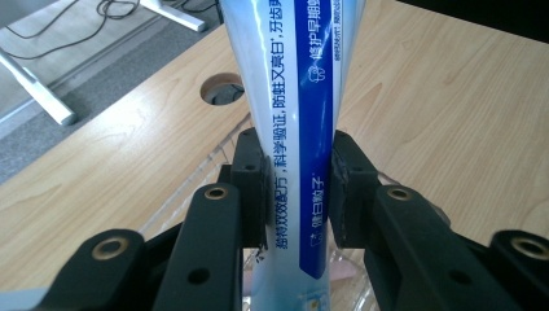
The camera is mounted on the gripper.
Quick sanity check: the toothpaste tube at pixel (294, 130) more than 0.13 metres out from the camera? No
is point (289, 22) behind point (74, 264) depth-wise Yes
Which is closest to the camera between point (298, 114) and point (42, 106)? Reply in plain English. Point (298, 114), by the look of it.
